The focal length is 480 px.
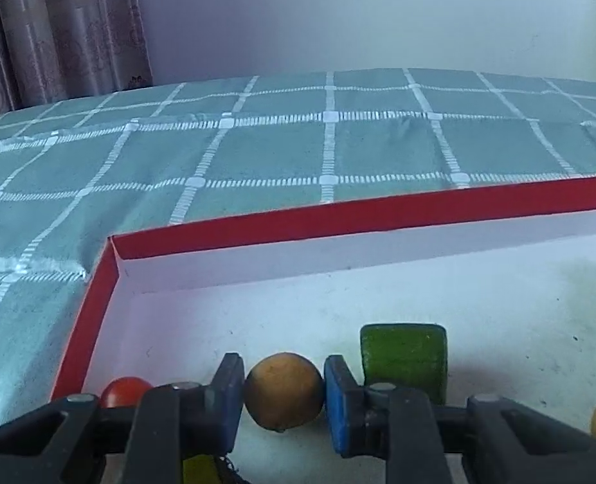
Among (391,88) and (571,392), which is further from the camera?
(391,88)

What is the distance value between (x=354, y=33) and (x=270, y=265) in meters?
0.947

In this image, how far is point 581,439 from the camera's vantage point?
7.0 cm

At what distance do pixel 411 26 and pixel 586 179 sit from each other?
0.875m

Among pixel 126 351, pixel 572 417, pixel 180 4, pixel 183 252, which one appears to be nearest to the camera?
pixel 572 417

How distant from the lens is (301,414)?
0.452 ft

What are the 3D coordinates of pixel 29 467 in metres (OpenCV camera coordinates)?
(-0.042, 0.036, 0.061)

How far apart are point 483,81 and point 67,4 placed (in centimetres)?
98.3

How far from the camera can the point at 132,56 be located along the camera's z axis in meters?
1.192

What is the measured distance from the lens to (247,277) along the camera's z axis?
0.228 metres

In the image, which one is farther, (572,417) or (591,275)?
(591,275)

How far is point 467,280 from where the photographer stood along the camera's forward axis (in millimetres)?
220

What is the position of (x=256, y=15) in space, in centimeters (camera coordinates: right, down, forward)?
(-9.9, -55.1, 106.9)

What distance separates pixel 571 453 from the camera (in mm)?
66

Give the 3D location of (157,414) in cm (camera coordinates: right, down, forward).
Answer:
(-2.7, 3.3, 8.6)

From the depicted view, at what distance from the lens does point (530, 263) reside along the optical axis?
22.6 cm

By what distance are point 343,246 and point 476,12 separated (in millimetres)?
918

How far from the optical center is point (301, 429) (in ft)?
0.528

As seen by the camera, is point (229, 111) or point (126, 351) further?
point (229, 111)

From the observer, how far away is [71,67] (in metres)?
1.039

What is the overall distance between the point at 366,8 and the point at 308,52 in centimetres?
18.1

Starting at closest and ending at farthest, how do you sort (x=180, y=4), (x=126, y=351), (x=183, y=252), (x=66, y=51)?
(x=126, y=351)
(x=183, y=252)
(x=66, y=51)
(x=180, y=4)

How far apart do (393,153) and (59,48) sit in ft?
3.315
